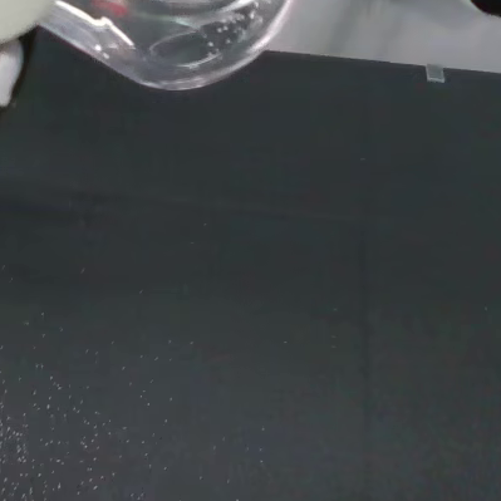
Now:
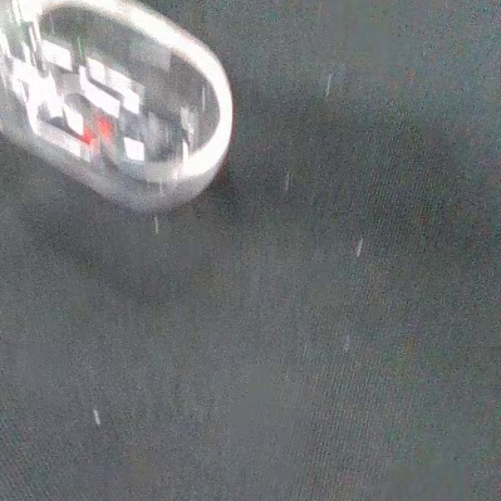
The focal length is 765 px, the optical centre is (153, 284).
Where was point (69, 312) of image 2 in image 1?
out of view
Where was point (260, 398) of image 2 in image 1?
out of view
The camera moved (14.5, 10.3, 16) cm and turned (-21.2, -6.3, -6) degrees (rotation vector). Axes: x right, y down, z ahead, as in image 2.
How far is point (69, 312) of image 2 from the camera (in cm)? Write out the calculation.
Same point in image 1: out of view, so can't triangulate
Depth by eye: about 18.7 cm
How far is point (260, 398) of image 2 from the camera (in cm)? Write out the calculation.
Same point in image 1: out of view, so can't triangulate
Depth by eye: about 17.6 cm
